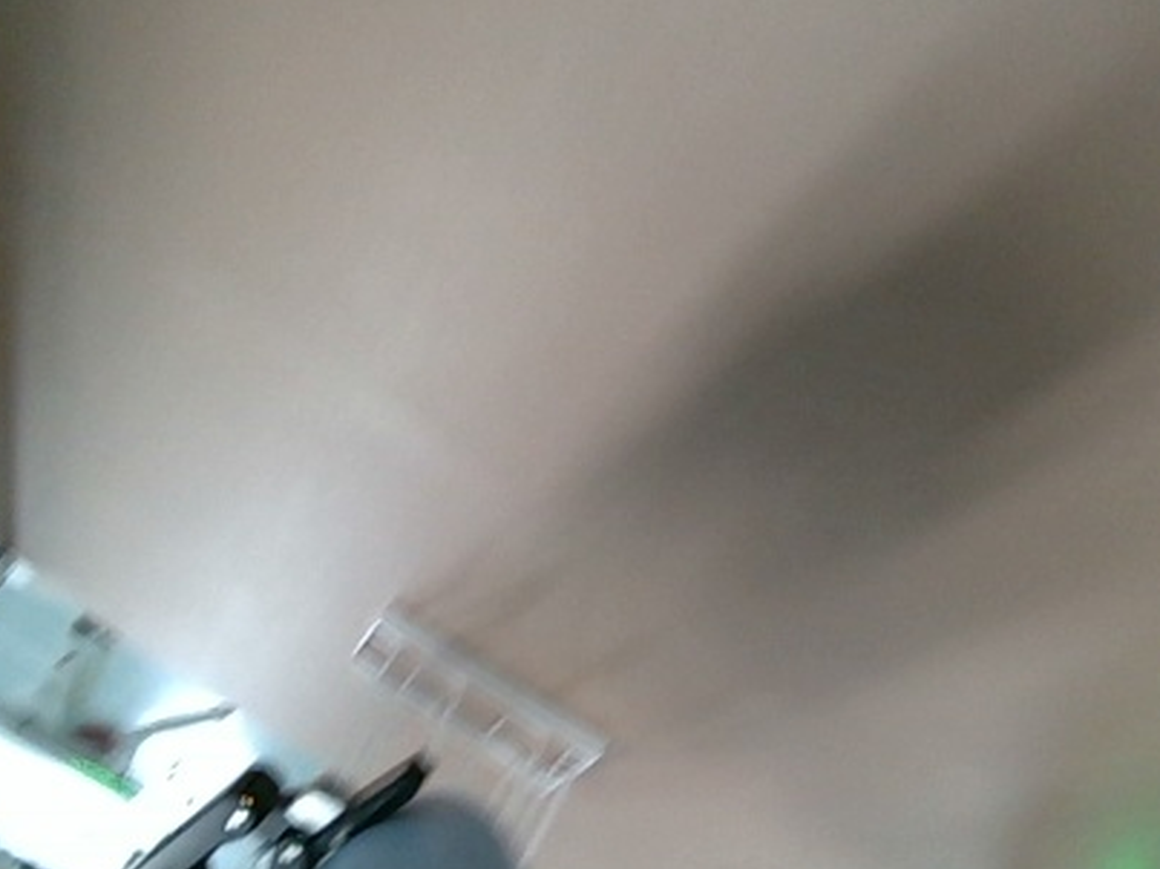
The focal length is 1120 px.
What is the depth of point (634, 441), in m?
0.627
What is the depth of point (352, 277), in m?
0.618
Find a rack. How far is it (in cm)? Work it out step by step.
Pixel: (479, 694)
Opposite edges: (354, 651), (562, 796)
Span in pixels = √((562 - 354)² + (796 - 651)²) = 254 px
Actual span ≈ 24.1 cm
Distance from the camera = focal length × actual span / span in pixels = 1120 × 24.1 / 254 = 106.3 cm
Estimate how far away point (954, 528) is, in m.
0.573
